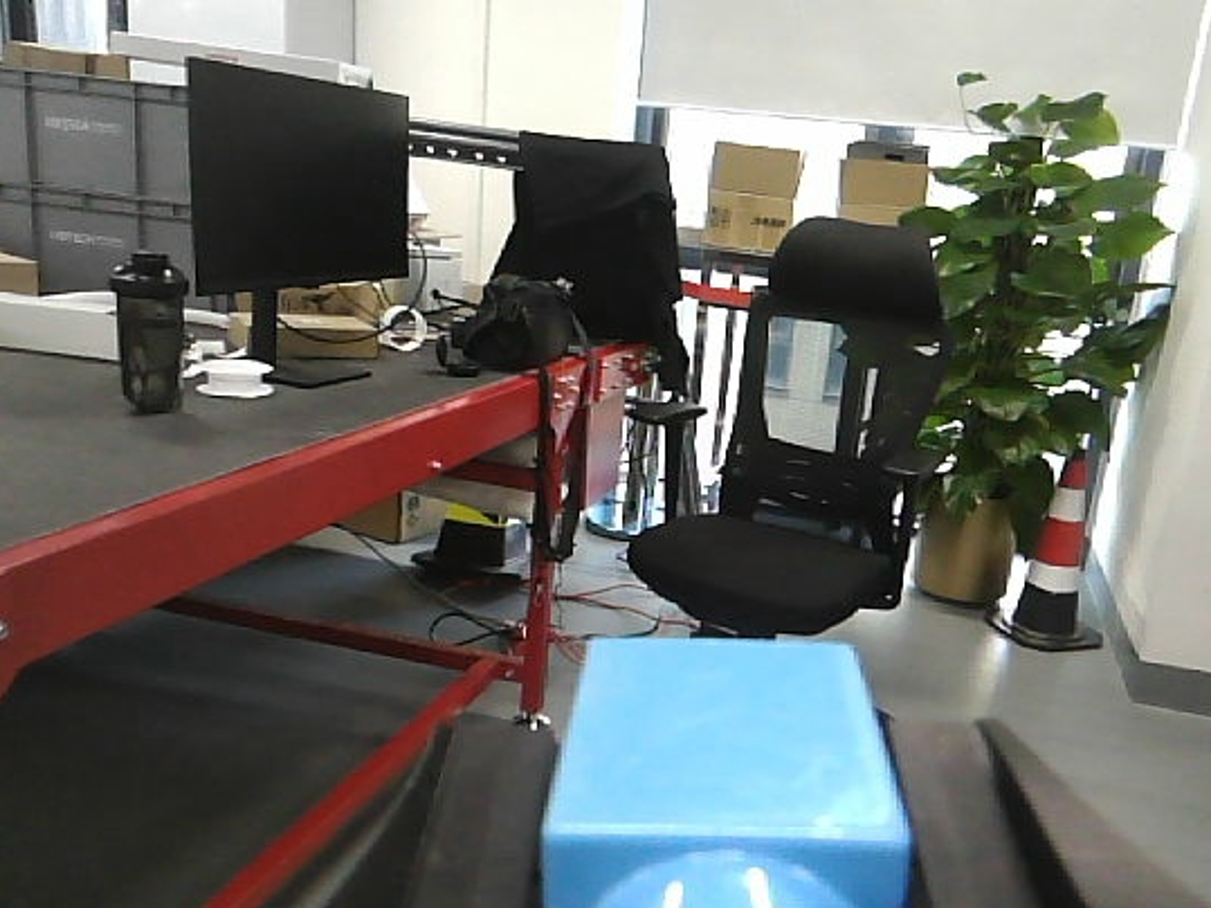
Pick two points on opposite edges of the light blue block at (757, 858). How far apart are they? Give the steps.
Physical size: about 2.8 cm
Edge pixels: (542, 858), (911, 858)
Size in pixels = 911 - 542 = 369 px
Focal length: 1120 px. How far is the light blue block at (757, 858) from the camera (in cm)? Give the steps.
Depth = focal length * physical size / size in pixels = 1120 * 2.8 / 369 = 8.5 cm
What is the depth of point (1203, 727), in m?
2.882
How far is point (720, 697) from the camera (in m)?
0.102
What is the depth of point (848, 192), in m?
3.559
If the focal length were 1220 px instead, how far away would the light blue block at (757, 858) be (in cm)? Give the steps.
Depth = focal length * physical size / size in pixels = 1220 * 2.8 / 369 = 9.3 cm
